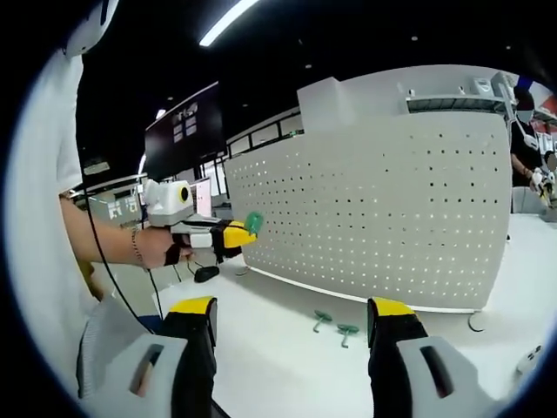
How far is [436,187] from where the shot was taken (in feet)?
0.730

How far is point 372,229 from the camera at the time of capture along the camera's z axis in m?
0.316

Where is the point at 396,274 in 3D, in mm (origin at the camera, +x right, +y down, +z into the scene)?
(208, 118, 300)

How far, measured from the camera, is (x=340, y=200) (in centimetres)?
34.4

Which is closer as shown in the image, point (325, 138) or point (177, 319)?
point (177, 319)

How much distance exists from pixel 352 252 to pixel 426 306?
210mm

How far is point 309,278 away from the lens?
0.448 meters

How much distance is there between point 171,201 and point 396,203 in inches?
14.15

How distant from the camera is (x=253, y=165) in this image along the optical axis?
0.472m

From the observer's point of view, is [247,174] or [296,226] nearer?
[296,226]

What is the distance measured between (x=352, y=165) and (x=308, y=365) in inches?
14.09

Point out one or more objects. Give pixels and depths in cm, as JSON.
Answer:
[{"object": "white pegboard", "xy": [383, 209], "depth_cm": 29.3}, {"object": "hook", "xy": [253, 223], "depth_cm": 26.6}]

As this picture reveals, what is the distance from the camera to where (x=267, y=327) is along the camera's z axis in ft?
1.095

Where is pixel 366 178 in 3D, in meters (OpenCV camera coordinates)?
(0.136, -0.061, 0.299)

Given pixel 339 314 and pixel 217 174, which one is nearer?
pixel 339 314

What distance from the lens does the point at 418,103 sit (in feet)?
4.910

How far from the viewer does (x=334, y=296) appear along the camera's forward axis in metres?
0.407

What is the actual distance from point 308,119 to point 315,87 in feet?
1.971
